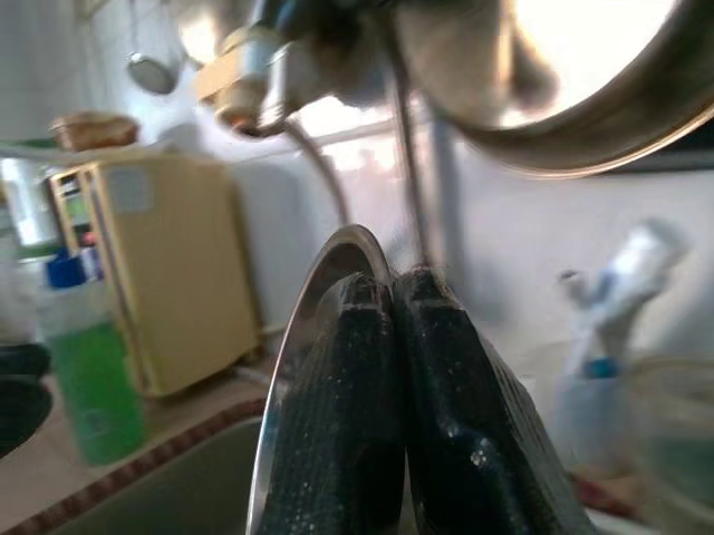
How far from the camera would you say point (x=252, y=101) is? Around 25cm.
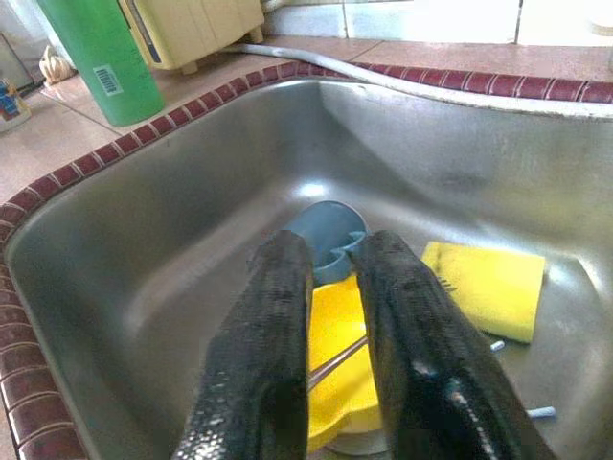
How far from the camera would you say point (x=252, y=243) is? Around 44cm.
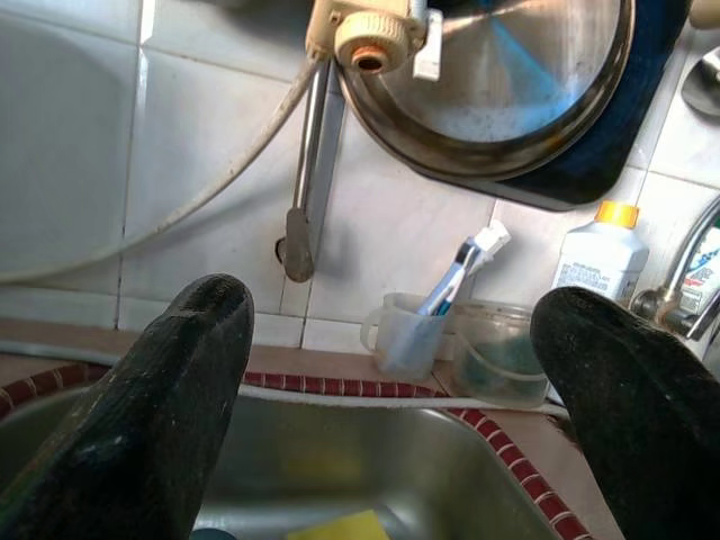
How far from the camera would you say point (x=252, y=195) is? Around 45cm.
